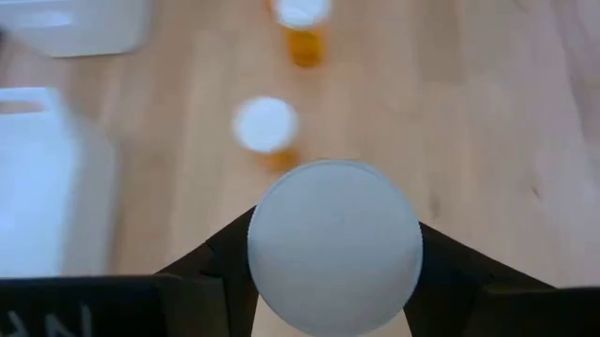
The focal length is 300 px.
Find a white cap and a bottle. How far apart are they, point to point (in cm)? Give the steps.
White cap: at (336, 240), depth ≈ 7.4 cm
Bottle: at (303, 14), depth ≈ 25.9 cm
Difference in the image plane ≈ 15.2 cm
Depth difference = 25.9 - 7.4 = 18.5 cm
Straight-line distance = √(difference in the image plane² + depth difference²) = √(15.2² + 18.5²) = 23.9 cm
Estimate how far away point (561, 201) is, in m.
0.263
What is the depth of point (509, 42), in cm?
31.1
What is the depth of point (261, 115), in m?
0.238
